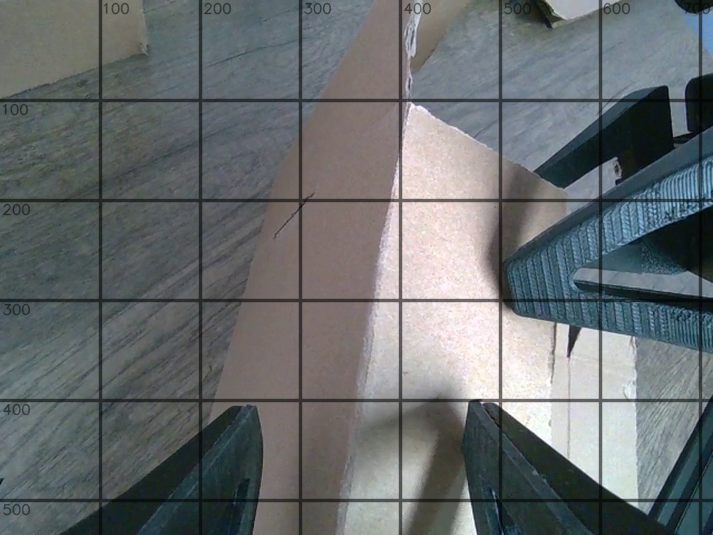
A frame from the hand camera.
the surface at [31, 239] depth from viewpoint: 22.8 centimeters
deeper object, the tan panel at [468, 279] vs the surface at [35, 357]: the surface at [35, 357]
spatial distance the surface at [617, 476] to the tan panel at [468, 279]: 30.4 centimeters
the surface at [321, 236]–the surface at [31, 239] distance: 18.9 centimeters
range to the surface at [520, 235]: 11.7 centimeters
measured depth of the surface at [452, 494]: 9.2 centimeters
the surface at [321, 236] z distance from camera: 13.1 centimeters
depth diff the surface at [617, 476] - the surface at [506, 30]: -8.4 centimeters
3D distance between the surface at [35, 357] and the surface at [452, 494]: 22.0 centimeters
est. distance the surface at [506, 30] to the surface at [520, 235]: 36.4 centimeters
